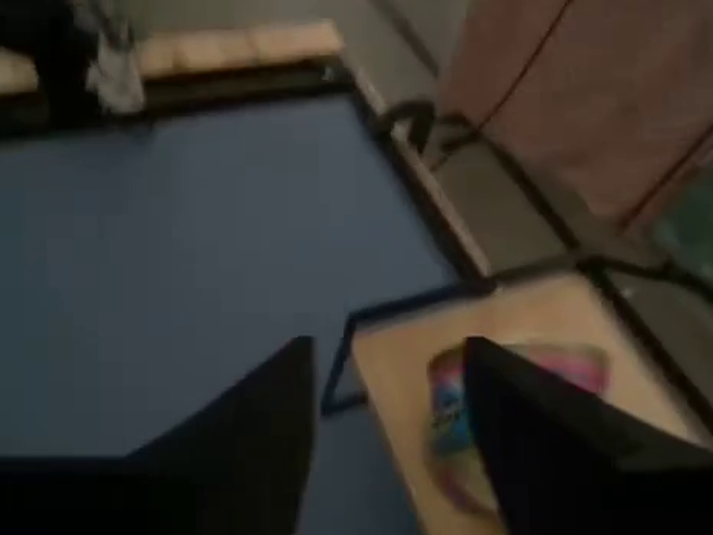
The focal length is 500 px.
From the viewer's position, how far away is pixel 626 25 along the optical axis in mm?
1402

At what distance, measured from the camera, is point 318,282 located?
1.775 ft

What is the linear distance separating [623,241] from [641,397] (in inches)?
64.91

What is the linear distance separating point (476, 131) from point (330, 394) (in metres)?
1.714

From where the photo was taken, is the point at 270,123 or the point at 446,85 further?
the point at 446,85

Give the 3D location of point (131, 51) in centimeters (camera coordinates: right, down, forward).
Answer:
(-29.2, -28.0, 63.8)

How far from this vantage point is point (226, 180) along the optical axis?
60.7cm

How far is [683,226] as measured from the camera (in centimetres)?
160.8

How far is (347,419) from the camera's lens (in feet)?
1.502

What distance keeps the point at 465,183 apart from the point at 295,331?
57.80 inches

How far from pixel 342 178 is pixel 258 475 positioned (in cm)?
59.5

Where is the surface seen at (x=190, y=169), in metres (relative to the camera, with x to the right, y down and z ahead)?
(-0.203, -0.120, 0.607)

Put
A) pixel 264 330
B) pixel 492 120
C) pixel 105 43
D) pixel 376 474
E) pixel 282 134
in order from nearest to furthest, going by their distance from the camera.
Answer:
pixel 376 474
pixel 264 330
pixel 105 43
pixel 282 134
pixel 492 120

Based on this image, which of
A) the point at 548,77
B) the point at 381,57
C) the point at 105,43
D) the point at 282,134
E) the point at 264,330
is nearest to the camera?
the point at 264,330

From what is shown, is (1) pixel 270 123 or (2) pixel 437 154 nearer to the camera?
(1) pixel 270 123

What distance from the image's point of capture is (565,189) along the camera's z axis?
188.2 centimetres

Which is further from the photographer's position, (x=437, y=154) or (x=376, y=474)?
(x=437, y=154)

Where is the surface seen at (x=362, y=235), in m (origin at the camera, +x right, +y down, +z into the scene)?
(0.007, -0.038, 0.590)

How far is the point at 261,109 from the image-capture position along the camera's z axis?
69.2cm

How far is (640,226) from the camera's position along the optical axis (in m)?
1.738

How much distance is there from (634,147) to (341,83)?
1303 mm

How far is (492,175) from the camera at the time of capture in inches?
74.50

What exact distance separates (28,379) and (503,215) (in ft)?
5.239
